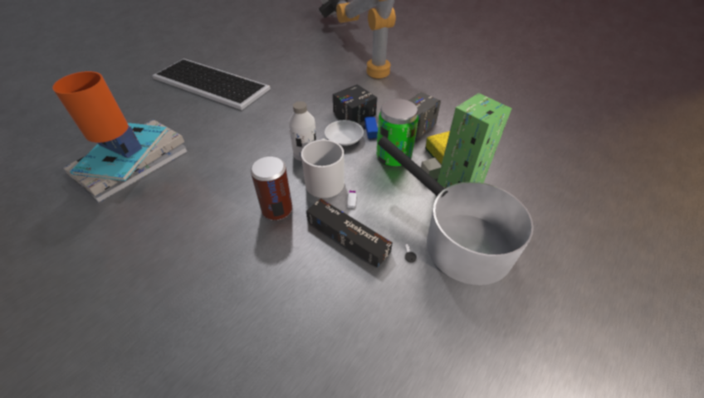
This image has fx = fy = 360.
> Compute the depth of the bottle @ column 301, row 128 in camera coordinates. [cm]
80.6 cm
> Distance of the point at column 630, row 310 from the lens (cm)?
61.7 cm
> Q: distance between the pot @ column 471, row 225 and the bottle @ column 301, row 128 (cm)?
41.8 cm
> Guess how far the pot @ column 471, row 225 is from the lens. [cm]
73.6 cm
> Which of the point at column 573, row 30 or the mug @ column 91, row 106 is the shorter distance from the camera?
The mug @ column 91, row 106
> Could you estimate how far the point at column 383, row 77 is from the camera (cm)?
114.9 cm
